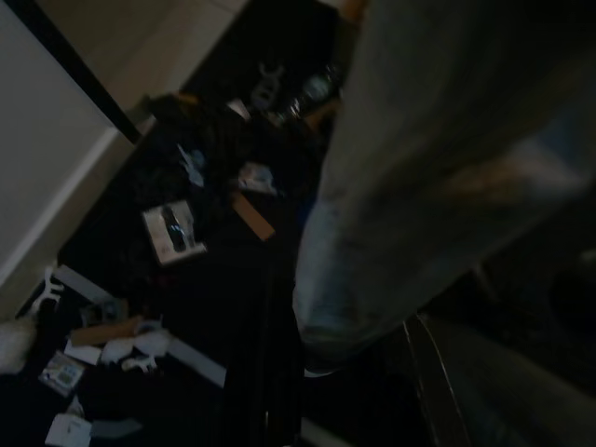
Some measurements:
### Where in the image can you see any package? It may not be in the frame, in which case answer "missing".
<172, 234>

